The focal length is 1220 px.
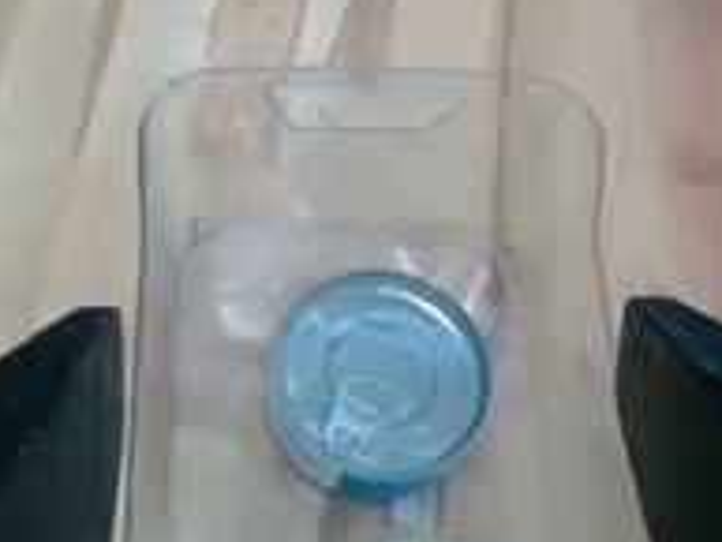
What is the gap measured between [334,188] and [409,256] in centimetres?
4.6

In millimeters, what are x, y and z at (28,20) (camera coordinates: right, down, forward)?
(-160, -120, 567)

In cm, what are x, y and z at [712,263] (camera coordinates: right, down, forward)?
(15.5, -0.4, 55.1)

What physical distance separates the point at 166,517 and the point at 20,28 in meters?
0.244

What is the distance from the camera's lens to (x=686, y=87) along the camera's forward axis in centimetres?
59.3

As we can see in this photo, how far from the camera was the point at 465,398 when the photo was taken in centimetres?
47.3

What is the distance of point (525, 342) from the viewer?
1.722 ft

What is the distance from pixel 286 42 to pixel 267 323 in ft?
0.479

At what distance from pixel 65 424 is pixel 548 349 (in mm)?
451

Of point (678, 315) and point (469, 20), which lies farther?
point (469, 20)

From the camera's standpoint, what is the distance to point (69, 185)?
531 millimetres

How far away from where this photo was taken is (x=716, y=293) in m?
0.545

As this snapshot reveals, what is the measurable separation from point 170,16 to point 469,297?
198 millimetres

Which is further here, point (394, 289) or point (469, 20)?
point (469, 20)

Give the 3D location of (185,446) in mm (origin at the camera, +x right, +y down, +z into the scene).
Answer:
(-71, 69, 488)

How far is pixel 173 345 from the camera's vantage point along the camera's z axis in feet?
1.659

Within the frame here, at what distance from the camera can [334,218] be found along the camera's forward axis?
539 millimetres

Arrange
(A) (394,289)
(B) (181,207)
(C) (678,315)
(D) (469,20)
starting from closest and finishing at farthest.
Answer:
(C) (678,315) → (A) (394,289) → (B) (181,207) → (D) (469,20)

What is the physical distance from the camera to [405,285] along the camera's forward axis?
1.605 ft

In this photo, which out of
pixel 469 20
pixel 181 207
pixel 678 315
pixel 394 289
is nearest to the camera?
pixel 678 315

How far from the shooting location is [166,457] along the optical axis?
1.592 feet

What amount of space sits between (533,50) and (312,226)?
0.147 meters
